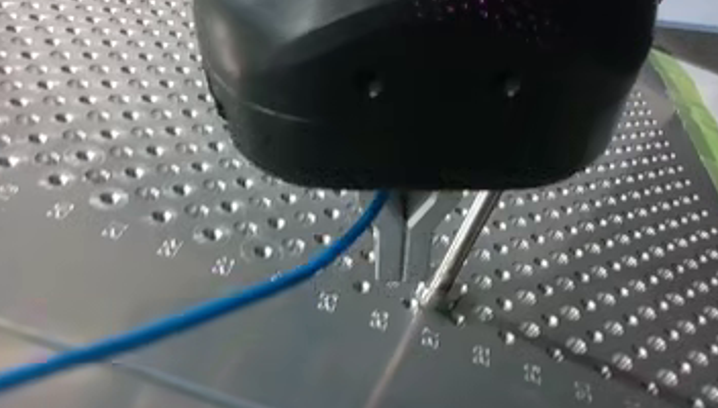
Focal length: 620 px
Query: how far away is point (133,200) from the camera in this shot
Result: It's about 0.237 metres away.
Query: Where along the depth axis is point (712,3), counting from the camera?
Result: 0.721 metres from the camera.
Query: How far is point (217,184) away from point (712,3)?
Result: approx 0.687 metres
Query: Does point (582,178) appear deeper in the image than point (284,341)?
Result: Yes
